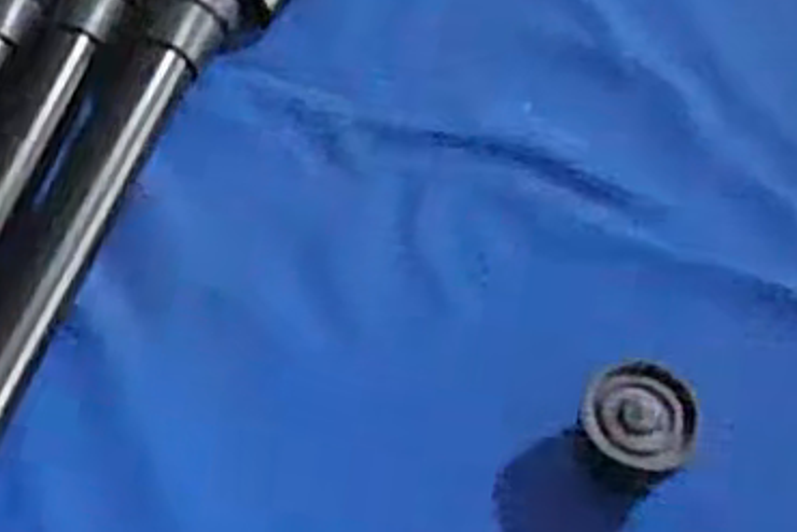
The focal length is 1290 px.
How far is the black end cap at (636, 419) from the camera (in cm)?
39.9
